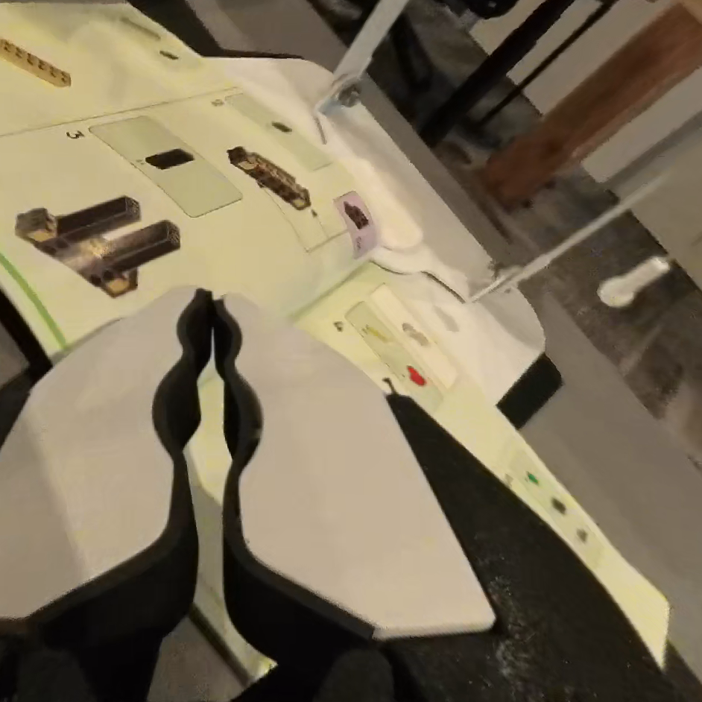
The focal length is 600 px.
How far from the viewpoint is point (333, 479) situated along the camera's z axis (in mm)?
82

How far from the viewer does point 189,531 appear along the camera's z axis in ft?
0.237

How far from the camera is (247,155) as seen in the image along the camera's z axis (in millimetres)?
243

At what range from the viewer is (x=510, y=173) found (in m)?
2.368

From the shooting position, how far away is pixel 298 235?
0.231 meters

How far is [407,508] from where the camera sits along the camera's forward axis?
0.264 feet

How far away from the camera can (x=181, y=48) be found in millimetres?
288

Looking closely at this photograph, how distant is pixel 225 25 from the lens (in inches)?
13.57
